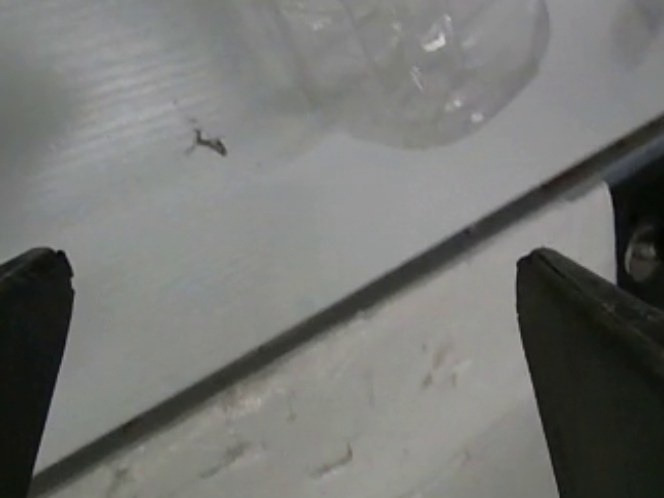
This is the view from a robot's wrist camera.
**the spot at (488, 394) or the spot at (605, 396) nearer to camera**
the spot at (605, 396)

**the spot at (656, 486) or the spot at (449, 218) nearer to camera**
the spot at (656, 486)

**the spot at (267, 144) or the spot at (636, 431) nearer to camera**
the spot at (636, 431)

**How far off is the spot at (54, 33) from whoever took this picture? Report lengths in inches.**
around 7.7 inches

